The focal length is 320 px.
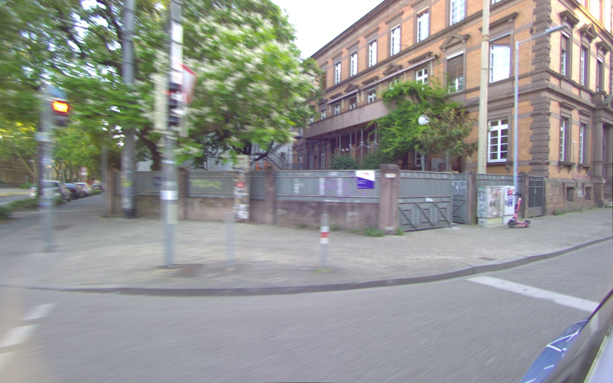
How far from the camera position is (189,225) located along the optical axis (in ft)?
32.5

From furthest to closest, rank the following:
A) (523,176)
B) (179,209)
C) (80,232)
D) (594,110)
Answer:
1. (594,110)
2. (523,176)
3. (179,209)
4. (80,232)

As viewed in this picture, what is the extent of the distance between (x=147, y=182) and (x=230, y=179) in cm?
387

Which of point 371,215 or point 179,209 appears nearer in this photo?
point 371,215

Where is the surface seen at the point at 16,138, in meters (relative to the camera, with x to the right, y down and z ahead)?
(-14.35, -2.41, 15.93)

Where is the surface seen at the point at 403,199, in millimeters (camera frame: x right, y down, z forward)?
(2985, 332, 9386)

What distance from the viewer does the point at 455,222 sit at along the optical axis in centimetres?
1169

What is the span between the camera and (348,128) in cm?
2625

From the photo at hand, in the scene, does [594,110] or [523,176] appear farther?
[594,110]

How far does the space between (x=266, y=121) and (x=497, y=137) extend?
660 inches

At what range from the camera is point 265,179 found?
405 inches

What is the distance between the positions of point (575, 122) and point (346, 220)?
16.3m

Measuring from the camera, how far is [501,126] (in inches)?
687

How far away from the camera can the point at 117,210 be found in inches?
507

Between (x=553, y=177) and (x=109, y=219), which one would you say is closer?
(x=109, y=219)

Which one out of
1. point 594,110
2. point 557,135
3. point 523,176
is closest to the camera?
point 523,176

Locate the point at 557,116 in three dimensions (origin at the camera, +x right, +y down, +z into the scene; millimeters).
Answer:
(12883, -3465, 15988)

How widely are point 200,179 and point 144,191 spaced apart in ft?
8.75

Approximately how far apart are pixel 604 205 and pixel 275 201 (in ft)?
67.0

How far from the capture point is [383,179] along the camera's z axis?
29.4ft

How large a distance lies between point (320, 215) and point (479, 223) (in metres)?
5.91

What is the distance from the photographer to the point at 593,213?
15696 mm

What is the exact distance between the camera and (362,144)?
2439cm
